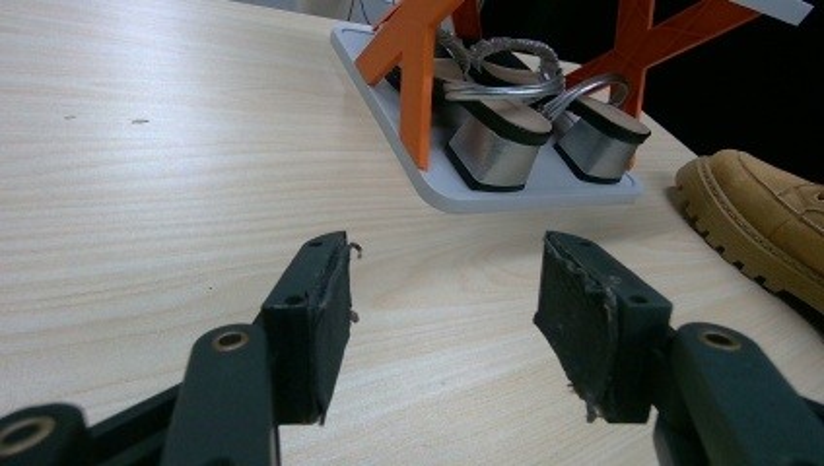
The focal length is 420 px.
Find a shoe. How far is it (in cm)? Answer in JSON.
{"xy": [753, 206], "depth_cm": 35.1}
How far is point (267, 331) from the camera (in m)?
0.071
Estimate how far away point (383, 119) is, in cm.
32.7
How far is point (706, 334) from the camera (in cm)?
6.5
